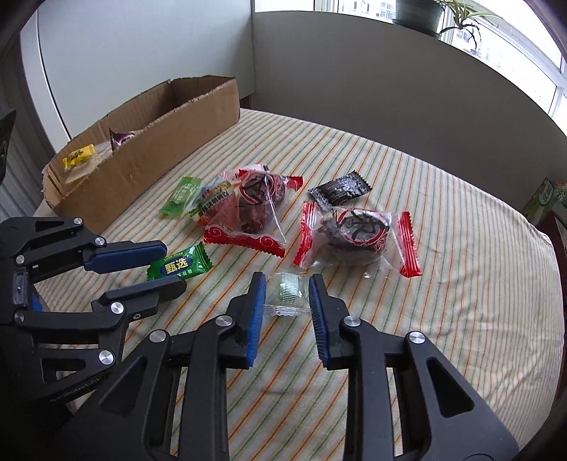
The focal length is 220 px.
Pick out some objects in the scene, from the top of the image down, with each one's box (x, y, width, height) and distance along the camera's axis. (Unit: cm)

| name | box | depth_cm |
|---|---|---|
| cardboard box | [43, 76, 197, 157] | 17.3 |
| red clear snack package | [203, 170, 100, 87] | 14.6 |
| green candy wrapper | [160, 177, 41, 41] | 18.8 |
| red clear snack package | [294, 202, 128, 75] | 13.3 |

